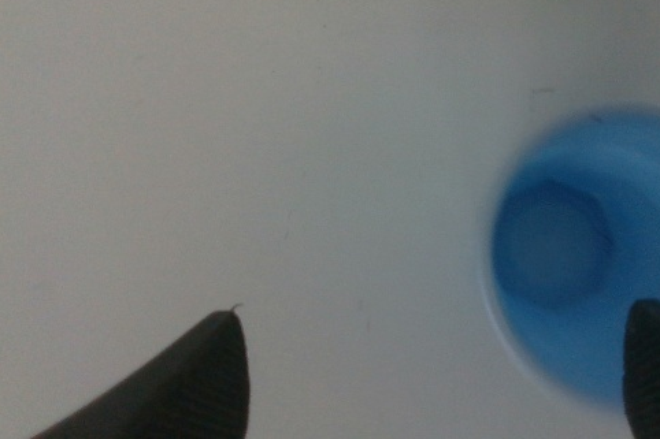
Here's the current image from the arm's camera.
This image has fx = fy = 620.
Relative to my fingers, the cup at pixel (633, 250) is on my right.
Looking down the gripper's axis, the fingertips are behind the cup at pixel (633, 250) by 101 millimetres.
